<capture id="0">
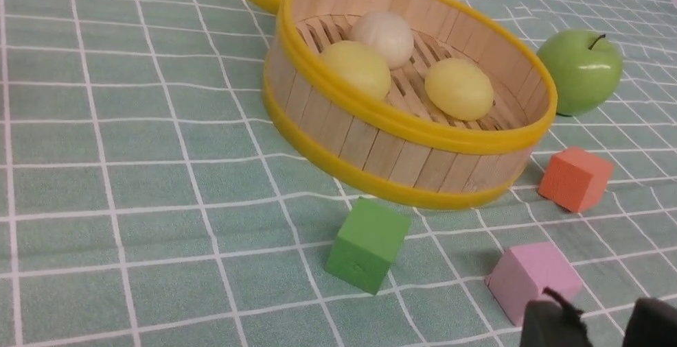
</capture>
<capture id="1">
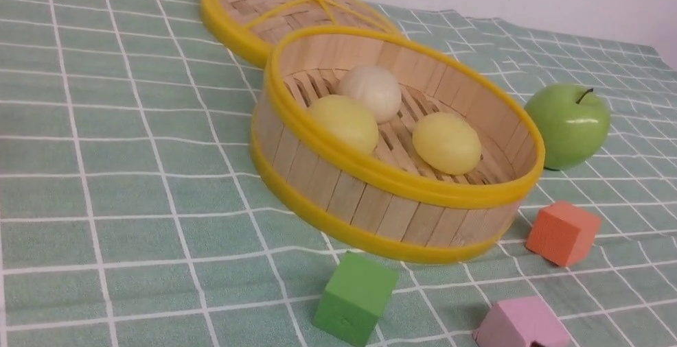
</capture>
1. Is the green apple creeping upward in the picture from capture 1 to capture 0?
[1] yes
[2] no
1
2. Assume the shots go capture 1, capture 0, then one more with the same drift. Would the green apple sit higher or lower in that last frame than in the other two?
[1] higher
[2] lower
1
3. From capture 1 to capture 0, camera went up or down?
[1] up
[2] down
2
